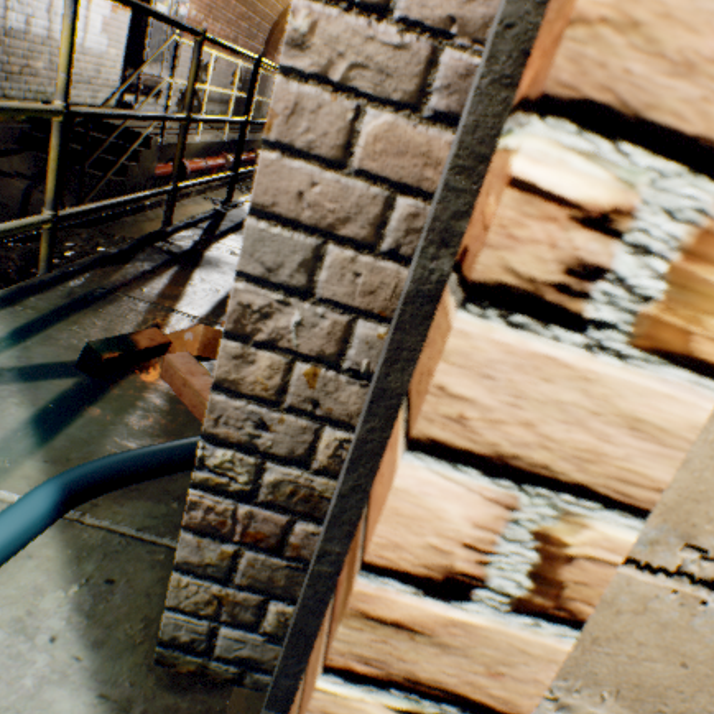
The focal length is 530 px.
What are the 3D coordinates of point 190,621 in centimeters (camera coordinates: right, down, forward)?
(-31, 49, 106)

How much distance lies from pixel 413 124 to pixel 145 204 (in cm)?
725

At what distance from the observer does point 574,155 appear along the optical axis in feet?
0.91

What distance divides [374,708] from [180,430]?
1.41 m

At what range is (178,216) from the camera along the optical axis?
24.3 feet

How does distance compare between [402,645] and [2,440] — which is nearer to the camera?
[402,645]

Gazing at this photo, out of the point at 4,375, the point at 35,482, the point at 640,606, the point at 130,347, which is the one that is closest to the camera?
the point at 640,606

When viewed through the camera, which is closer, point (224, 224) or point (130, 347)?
point (130, 347)

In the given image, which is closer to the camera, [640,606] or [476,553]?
[476,553]

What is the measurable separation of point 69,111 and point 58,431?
1.39 metres

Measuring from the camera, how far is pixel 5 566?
1.21 metres

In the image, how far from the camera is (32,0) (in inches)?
233

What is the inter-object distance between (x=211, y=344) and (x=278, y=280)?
4.52 feet

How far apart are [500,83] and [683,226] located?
30 cm

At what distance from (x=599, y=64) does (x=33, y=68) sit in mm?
8009

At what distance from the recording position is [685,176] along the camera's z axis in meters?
0.27

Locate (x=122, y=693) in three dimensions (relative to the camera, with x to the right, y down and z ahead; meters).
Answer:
(-0.42, 0.61, 1.06)

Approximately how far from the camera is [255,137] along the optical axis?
36.3 feet

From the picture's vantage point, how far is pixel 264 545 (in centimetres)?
97

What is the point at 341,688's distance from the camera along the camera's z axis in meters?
0.47

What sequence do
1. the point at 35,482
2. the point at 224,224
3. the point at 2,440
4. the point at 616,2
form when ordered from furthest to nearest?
1. the point at 224,224
2. the point at 2,440
3. the point at 35,482
4. the point at 616,2

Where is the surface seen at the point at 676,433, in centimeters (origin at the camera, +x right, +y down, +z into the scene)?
(21, 5, 34)

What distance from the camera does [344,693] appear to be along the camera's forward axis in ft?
1.53
